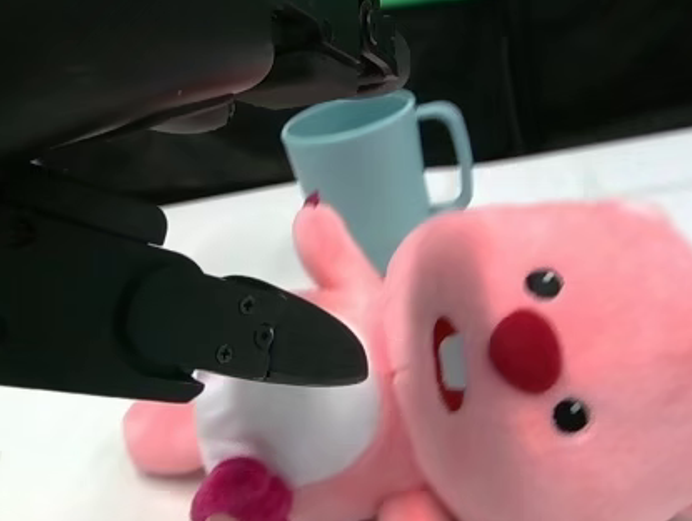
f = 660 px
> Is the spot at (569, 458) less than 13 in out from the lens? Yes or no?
yes
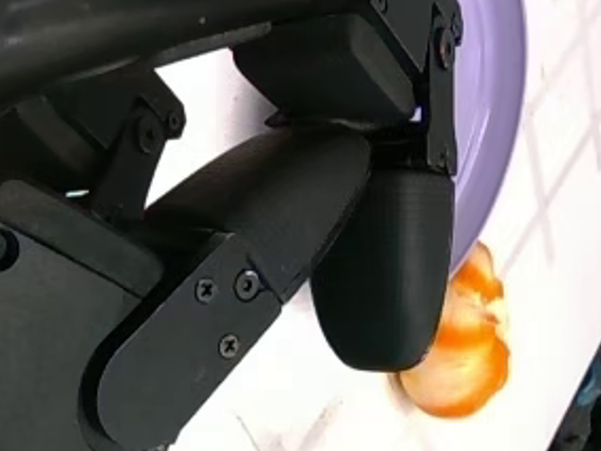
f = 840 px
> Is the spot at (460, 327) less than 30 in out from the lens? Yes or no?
yes
